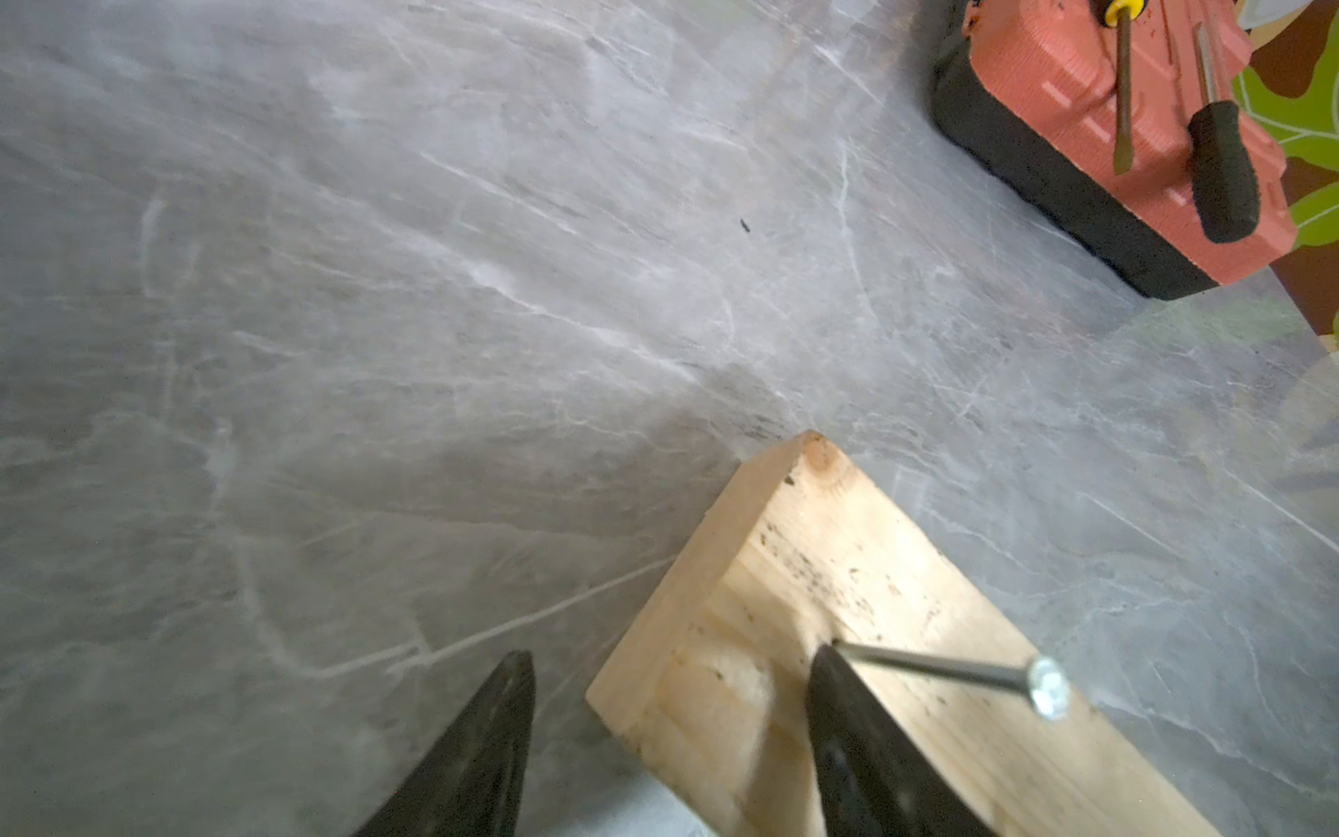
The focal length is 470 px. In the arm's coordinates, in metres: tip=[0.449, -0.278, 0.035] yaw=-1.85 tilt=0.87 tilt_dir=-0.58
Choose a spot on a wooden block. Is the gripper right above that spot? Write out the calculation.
Wooden block: pixel (833, 616)
Spot straight below the gripper: (667, 679)
Gap right in the image: about 0.037 m
Gap up in the image: about 0.010 m
Image right, in the arm's axes = (cos(yaw), sin(yaw)) = (cos(-1.85), sin(-1.85)) = (-0.276, -0.961)
Image up, in the arm's axes = (-sin(yaw), cos(yaw)) = (0.961, -0.276)
Move = gap right * image right + gap up * image up = 0.037 * (-0.276, -0.961) + 0.010 * (0.961, -0.276) = (-0.001, -0.038) m
Goal = tip + move = (0.449, -0.278) + (-0.001, -0.038) = (0.448, -0.316) m
Length of the move = sqrt((-0.001)^2 + (-0.038)^2) = 0.038 m
Lined up (within 0.02 m)? 0.038 >= 0.02, so no
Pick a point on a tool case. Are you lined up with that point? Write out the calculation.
Tool case: pixel (1042, 86)
Spot straight below the gripper: (667, 679)
Gap right in the image: about 0.186 m
Gap up in the image: about 0.224 m
Image right, in the arm's axes = (cos(yaw), sin(yaw)) = (cos(-1.85), sin(-1.85)) = (-0.276, -0.961)
Image up, in the arm's axes = (-sin(yaw), cos(yaw)) = (0.961, -0.276)
Move = gap right * image right + gap up * image up = 0.186 * (-0.276, -0.961) + 0.224 * (0.961, -0.276) = (0.164, -0.241) m
Goal = tip + move = (0.449, -0.278) + (0.164, -0.241) = (0.613, -0.519) m
Length of the move = sqrt(0.164^2 + (-0.241)^2) = 0.292 m
Lined up (within 0.02 m)? 0.292 >= 0.02, so no
